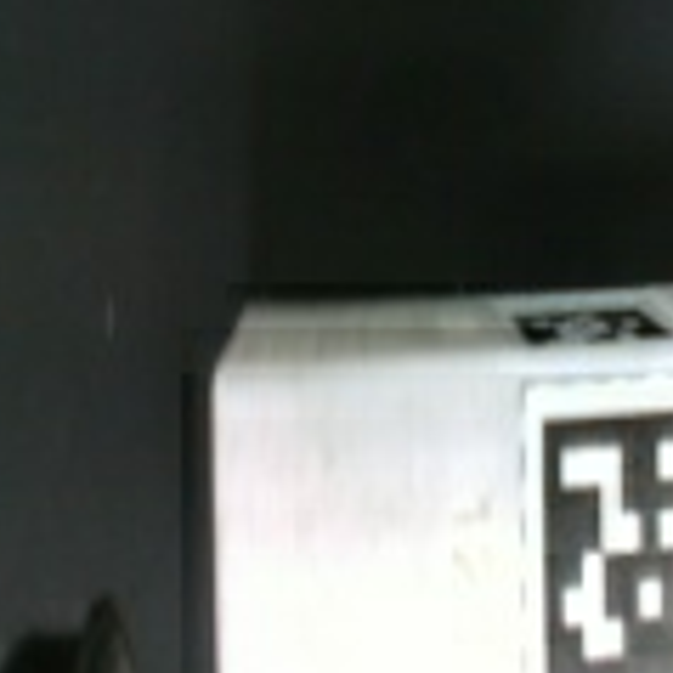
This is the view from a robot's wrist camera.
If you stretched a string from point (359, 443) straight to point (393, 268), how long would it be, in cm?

3.2

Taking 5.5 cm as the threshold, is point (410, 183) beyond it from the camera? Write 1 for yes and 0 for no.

1

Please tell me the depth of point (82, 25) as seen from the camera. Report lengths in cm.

13.5

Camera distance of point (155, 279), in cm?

13.8

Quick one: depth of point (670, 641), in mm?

110

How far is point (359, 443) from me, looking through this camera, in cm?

10.9

